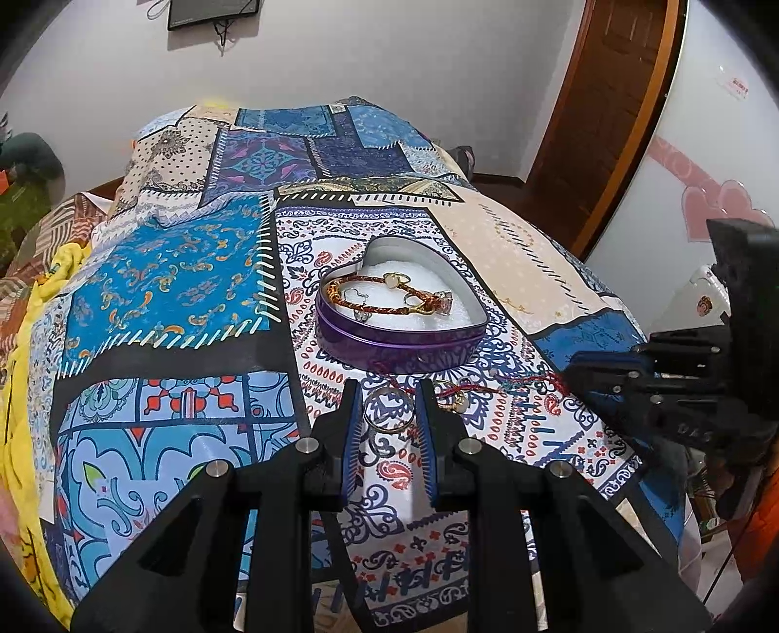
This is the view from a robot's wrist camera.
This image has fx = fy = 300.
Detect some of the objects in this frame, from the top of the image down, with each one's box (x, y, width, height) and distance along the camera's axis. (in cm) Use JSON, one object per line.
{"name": "purple heart-shaped tin", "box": [315, 236, 173, 138], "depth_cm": 15.6}
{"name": "brown braided bracelet", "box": [324, 273, 128, 48], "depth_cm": 18.2}

